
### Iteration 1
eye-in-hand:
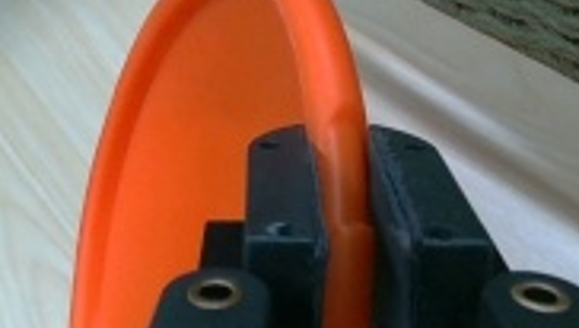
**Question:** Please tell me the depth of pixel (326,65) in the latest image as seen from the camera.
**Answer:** 11.5 centimeters


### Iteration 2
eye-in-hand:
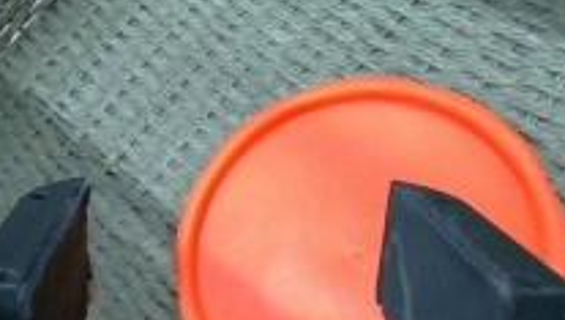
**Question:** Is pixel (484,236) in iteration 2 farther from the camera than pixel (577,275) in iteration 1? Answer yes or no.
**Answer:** no

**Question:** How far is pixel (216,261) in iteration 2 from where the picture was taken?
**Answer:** 25.2 centimeters

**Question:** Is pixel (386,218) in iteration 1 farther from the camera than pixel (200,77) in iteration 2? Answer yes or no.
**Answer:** no

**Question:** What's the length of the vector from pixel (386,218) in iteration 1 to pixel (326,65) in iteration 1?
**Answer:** 3.8 centimeters

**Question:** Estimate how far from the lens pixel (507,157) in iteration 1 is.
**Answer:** 22.1 centimeters

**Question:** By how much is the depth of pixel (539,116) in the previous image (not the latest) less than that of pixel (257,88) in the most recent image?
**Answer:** 7.6 centimeters

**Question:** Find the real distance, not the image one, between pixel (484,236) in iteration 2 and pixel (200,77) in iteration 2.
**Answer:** 24.2 centimeters

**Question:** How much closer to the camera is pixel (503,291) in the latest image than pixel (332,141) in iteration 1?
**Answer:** 2.5 centimeters

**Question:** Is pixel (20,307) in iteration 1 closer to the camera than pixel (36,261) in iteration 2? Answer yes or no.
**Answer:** no

